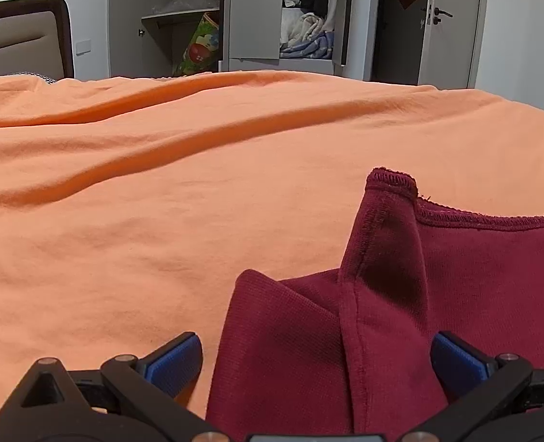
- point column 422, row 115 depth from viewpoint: 0.5 meters
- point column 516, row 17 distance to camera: 2.1 meters
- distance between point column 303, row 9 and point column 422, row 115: 2.6 meters
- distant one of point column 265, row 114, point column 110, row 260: point column 265, row 114
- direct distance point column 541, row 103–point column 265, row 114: 2.7 meters
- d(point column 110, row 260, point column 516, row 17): 3.3 meters
